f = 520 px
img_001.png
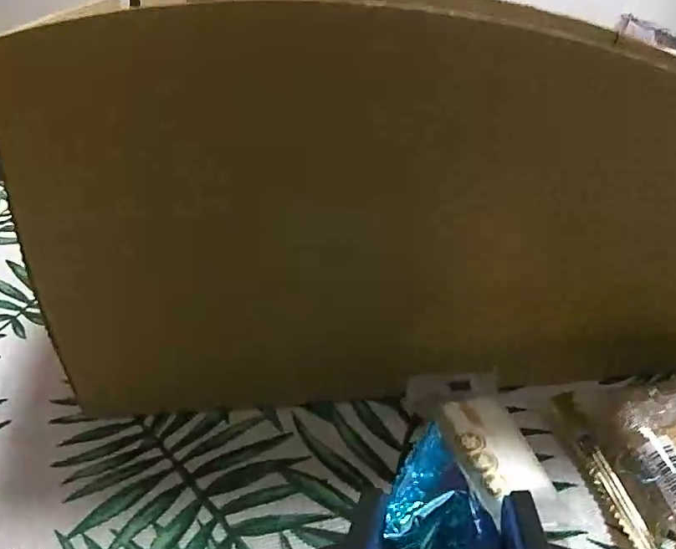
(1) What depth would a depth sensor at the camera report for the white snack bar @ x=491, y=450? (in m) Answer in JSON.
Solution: {"result_m": 0.135}
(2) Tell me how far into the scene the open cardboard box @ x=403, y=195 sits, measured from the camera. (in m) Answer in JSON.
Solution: {"result_m": 0.126}
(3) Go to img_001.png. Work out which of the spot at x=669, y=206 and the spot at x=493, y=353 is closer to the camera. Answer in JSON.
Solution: {"result": "spot at x=669, y=206"}
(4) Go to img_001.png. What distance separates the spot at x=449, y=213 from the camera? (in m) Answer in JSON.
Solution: {"result_m": 0.130}
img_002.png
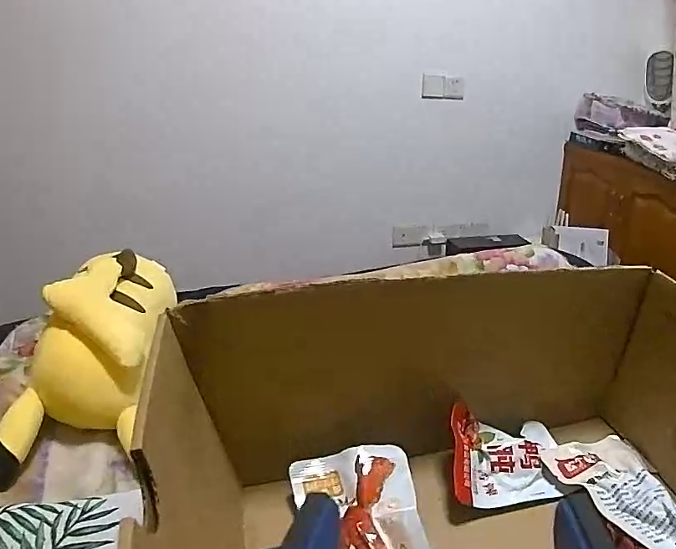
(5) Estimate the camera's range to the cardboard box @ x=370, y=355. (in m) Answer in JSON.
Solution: {"result_m": 0.285}
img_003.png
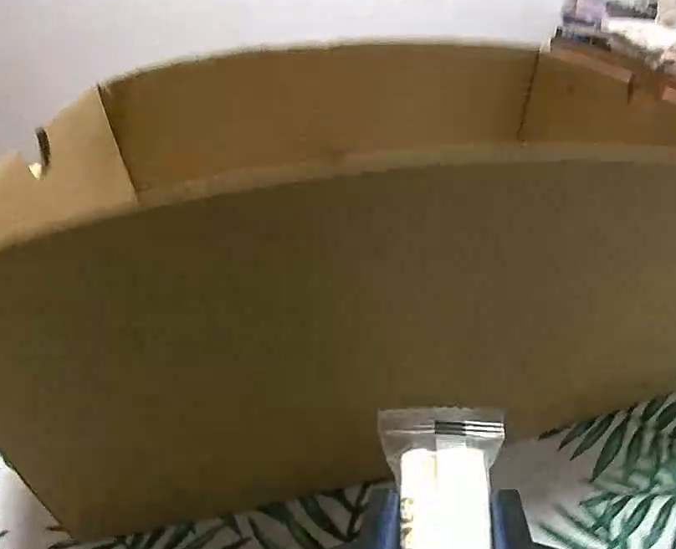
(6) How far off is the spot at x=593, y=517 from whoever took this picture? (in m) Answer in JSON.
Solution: {"result_m": 0.155}
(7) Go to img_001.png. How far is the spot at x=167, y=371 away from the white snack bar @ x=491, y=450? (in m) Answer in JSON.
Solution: {"result_m": 0.100}
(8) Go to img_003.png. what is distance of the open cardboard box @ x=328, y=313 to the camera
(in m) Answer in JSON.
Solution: {"result_m": 0.131}
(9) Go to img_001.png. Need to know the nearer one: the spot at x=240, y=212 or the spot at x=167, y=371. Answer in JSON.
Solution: {"result": "spot at x=240, y=212"}
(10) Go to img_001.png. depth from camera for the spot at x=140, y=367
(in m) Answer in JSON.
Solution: {"result_m": 0.149}
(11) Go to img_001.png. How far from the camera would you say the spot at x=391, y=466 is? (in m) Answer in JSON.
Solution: {"result_m": 0.149}
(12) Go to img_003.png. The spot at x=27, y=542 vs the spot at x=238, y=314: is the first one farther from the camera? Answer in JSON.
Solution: {"result": true}
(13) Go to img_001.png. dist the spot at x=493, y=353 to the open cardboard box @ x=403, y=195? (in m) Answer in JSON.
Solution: {"result_m": 0.070}
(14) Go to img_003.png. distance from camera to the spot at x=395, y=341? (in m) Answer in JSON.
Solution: {"result_m": 0.142}
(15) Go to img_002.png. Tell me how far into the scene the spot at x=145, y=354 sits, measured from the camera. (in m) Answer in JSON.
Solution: {"result_m": 0.792}
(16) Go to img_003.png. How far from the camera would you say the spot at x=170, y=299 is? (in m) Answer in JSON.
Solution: {"result_m": 0.116}
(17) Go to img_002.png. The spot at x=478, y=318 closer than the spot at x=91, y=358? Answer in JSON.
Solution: {"result": true}
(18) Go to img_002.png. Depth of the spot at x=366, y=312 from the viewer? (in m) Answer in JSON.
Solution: {"result_m": 0.276}
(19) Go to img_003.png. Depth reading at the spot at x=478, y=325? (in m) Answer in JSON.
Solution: {"result_m": 0.146}
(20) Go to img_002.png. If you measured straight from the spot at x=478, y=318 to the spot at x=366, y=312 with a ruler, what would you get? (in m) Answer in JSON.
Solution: {"result_m": 0.068}
